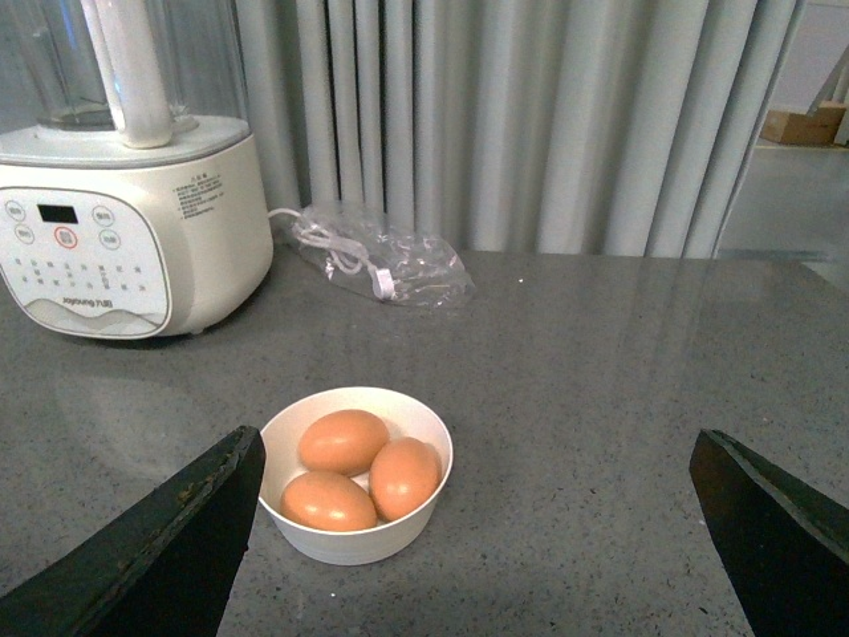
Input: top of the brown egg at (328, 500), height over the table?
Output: 42 mm
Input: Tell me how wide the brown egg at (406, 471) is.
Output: 45 mm
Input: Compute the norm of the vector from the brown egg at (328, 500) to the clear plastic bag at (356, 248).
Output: 381 mm
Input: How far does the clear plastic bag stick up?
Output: 58 mm
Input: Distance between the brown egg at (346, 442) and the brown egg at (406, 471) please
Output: 46 mm
